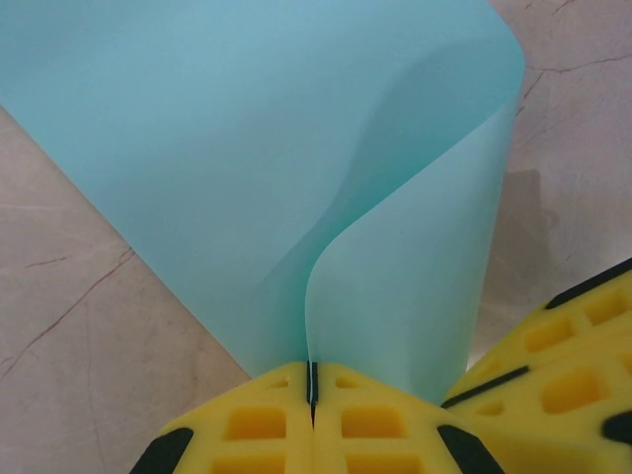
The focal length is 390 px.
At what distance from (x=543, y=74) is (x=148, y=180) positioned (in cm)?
10.8

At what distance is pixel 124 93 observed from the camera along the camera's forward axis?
0.246ft

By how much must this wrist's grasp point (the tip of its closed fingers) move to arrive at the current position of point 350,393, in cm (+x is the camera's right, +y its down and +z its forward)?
(0.7, -0.6, -2.0)

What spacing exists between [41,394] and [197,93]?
68 mm

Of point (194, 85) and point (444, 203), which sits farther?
point (444, 203)

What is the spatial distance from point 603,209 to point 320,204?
0.312 feet

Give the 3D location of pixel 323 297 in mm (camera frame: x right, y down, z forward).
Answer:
(3, 14, 92)

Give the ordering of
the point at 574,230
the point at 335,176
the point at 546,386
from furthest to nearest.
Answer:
the point at 574,230, the point at 335,176, the point at 546,386

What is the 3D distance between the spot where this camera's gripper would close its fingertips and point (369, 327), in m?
0.02

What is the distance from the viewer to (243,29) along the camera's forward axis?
0.264ft

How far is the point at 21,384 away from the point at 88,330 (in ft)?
0.05

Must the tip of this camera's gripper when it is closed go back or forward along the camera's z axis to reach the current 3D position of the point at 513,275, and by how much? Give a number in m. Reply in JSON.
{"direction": "forward", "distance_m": 0.019}

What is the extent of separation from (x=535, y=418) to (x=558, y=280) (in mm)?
69

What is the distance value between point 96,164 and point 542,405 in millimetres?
93

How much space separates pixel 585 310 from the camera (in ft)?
0.27

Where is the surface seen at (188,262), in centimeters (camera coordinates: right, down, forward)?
(-2.6, 0.5, 8.3)

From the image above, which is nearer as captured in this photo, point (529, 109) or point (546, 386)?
point (546, 386)

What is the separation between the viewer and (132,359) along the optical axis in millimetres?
82

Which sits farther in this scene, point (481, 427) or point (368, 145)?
point (368, 145)

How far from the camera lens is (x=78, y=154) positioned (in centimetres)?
7.4

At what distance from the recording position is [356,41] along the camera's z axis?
8.8cm

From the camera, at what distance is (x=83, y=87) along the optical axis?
0.07 m

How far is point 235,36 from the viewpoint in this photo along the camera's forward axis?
0.262 ft

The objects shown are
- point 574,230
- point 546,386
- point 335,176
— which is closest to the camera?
point 546,386

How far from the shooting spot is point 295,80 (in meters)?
0.09

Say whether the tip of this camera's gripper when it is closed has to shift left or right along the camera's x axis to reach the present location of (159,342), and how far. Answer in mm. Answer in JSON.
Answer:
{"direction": "left", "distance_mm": 33}

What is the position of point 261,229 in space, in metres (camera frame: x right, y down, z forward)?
(-0.011, -0.002, 0.086)
